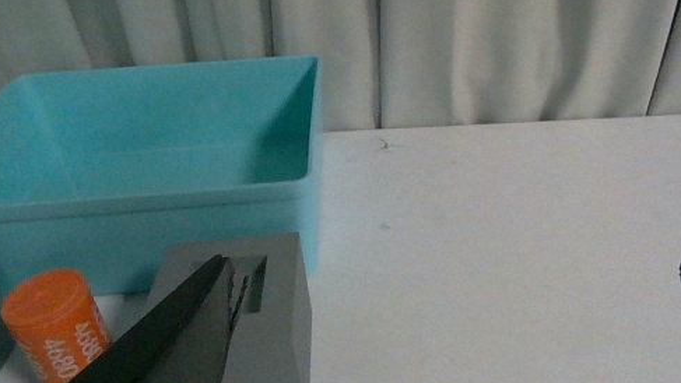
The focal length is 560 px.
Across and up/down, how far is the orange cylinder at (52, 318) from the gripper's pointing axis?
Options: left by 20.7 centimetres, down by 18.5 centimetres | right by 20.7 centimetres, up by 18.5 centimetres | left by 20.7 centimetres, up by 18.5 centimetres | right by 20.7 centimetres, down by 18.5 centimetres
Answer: left by 20.7 centimetres, down by 18.5 centimetres
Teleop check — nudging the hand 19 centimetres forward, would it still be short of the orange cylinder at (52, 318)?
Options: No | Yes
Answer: No
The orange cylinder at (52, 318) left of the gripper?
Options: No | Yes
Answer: Yes
